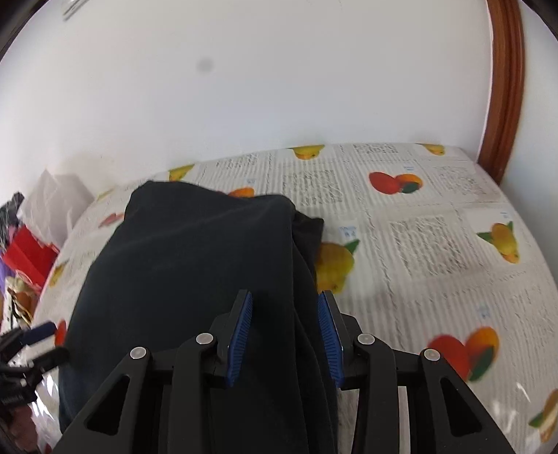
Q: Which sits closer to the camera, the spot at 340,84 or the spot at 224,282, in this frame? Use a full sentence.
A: From the camera's viewpoint, the closer of the spot at 340,84 and the spot at 224,282 is the spot at 224,282.
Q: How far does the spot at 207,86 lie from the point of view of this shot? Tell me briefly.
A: The camera is separated from the spot at 207,86 by 309mm.
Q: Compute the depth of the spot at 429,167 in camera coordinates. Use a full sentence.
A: Looking through the camera, the spot at 429,167 is about 294mm away.
